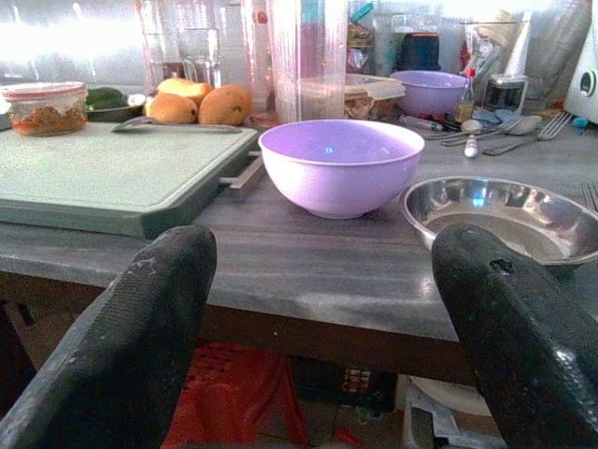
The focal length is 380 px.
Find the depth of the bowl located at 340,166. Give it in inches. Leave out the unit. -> 10.4
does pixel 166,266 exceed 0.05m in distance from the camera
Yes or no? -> Yes
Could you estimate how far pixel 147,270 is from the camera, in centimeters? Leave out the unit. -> 7.0
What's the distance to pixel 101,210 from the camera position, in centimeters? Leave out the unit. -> 30.5
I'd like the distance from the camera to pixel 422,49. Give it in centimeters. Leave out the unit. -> 72.4
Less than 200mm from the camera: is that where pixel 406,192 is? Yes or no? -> No
